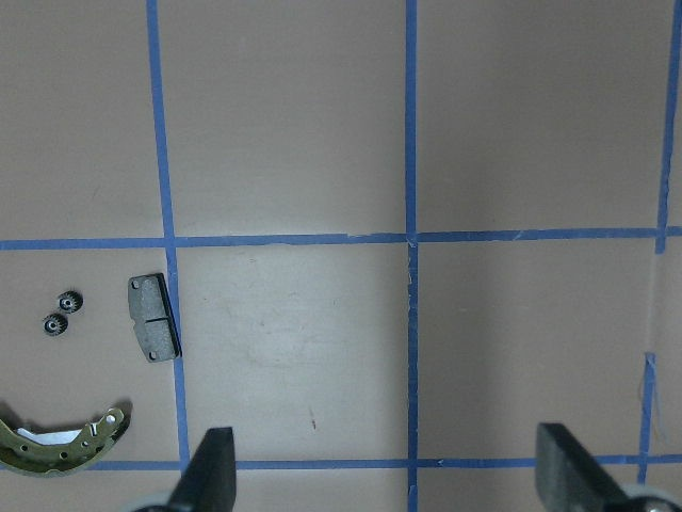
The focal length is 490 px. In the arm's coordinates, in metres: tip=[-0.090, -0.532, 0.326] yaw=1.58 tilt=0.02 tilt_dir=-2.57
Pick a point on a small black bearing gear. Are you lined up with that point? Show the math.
Small black bearing gear: at (69, 301)
Going straight down, the gripper lands at: (362, 283)
Offset right in the picture ≈ -0.292 m
Offset up in the picture ≈ -0.011 m
Picture right, in the arm's axes = (cos(yaw), sin(yaw)) = (cos(1.58), sin(1.58)) = (-0.009, 1.000)
Picture up, in the arm's axes = (-sin(yaw), cos(yaw)) = (-1.000, -0.009)
Move = offset right * picture right + offset up * picture up = -0.292 * (-0.009, 1.000) + (-0.011) * (-1.000, -0.009) = (0.014, -0.292) m
Goal = tip + move = (-0.090, -0.532) + (0.014, -0.292) = (-0.076, -0.824) m
Distance to move = sqrt(0.014^2 + (-0.292)^2) = 0.292 m
Lined up (within 0.02 m)? 0.292 >= 0.02, so no
